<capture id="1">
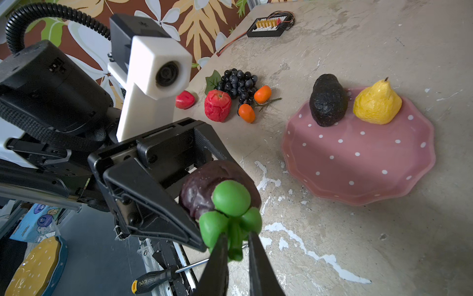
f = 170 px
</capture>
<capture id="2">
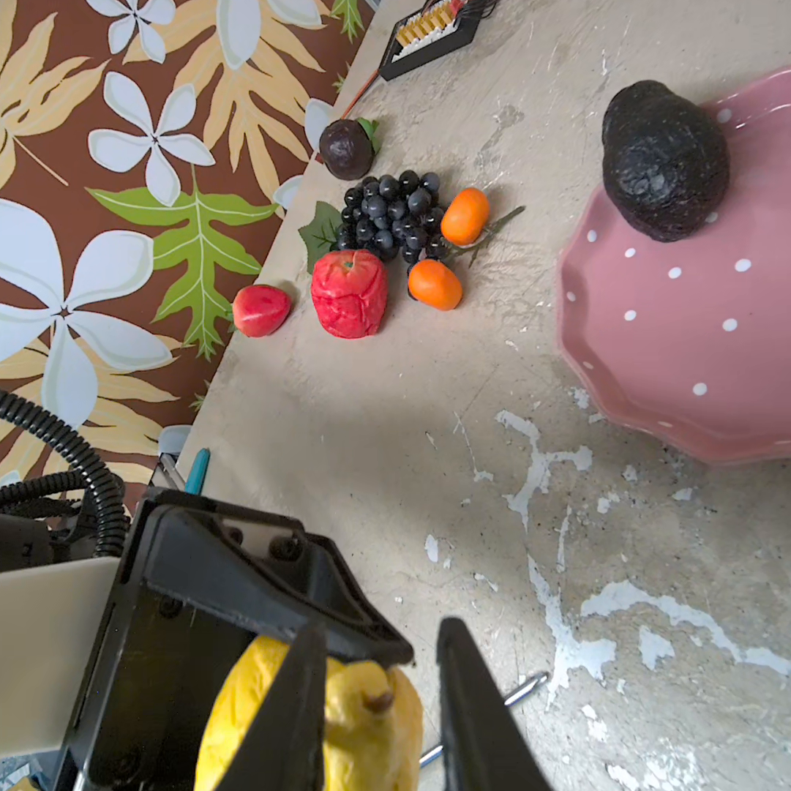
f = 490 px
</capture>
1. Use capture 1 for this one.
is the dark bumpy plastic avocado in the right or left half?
right
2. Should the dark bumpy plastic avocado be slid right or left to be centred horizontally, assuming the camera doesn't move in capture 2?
left
